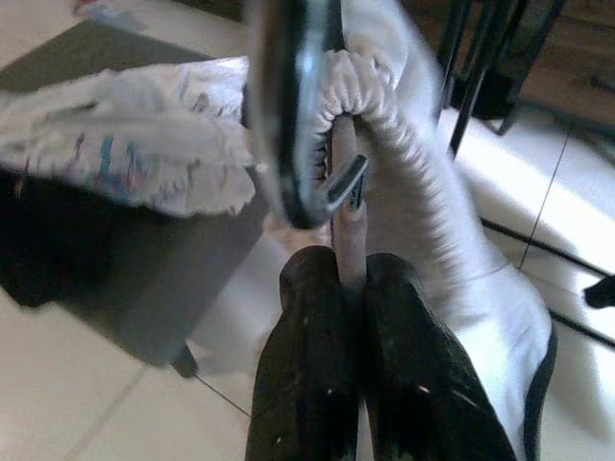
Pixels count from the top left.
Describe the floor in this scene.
The floor is covered in pale, glossy tiles with dark lines between some of them.

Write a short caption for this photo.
Gripper near a hook and white fabric

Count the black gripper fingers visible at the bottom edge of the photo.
There are two black gripper fingers.

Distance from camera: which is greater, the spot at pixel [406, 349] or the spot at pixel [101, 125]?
the spot at pixel [101, 125]

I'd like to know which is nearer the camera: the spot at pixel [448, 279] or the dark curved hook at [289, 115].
the dark curved hook at [289, 115]

